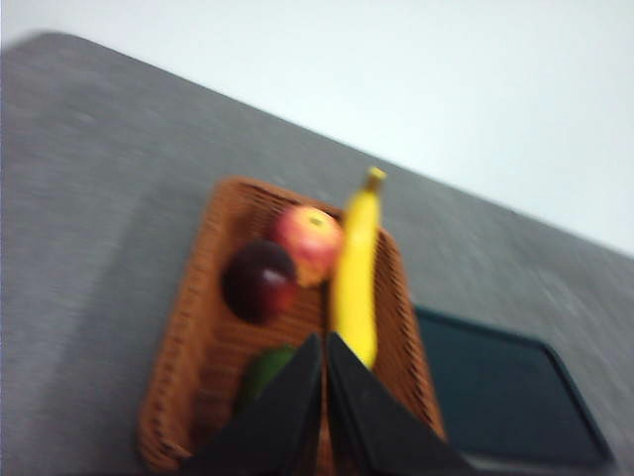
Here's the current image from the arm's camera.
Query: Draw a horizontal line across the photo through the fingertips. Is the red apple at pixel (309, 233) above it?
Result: yes
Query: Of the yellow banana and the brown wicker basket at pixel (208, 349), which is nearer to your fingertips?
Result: the brown wicker basket
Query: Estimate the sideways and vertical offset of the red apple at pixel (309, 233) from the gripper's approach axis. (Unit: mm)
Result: left: 14 millimetres, down: 65 millimetres
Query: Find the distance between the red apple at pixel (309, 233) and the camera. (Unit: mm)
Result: 400 millimetres
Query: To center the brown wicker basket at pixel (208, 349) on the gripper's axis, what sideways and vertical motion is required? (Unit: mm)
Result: left: 89 millimetres, down: 127 millimetres
